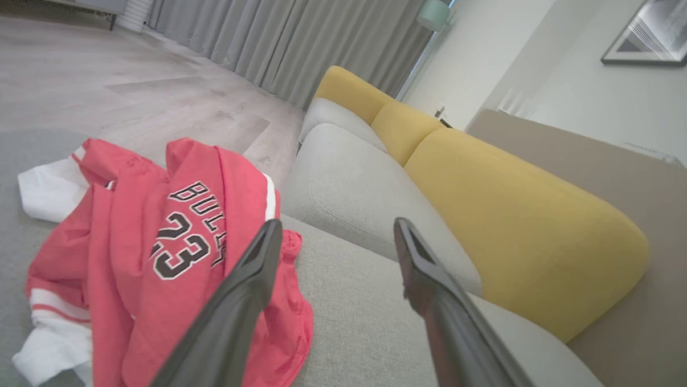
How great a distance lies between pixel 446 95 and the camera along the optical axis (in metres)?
2.361

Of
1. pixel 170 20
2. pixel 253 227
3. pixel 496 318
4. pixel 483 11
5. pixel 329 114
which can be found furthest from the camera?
pixel 170 20

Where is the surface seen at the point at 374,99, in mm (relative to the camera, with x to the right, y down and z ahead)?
(301, -908, 2744)

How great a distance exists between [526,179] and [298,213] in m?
0.751

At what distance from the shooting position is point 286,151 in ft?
6.159

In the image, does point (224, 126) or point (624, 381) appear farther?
point (224, 126)

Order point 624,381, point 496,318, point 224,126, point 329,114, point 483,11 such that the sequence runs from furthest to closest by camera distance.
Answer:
1. point 483,11
2. point 329,114
3. point 224,126
4. point 624,381
5. point 496,318

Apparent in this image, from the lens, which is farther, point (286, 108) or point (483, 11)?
point (286, 108)

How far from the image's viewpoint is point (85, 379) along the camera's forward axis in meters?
0.140

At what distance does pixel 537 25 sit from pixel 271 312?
2192 mm

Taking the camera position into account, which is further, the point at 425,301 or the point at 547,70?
the point at 547,70

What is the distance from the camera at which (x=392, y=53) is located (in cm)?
343.5

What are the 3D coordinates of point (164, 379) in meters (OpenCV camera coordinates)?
(-0.035, 0.037, 0.051)

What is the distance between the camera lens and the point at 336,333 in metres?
0.266

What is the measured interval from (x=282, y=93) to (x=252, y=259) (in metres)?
3.695

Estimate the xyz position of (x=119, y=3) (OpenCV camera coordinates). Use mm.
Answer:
(-1724, -1475, 2069)

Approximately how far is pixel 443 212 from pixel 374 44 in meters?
2.889

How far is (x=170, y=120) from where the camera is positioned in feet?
4.495

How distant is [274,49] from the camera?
3.283 meters

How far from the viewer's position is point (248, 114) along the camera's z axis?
215.8 cm

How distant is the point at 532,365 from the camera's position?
1.335 feet

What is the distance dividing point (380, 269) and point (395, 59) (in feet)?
11.651

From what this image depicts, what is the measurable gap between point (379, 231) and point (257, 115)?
1.931 metres
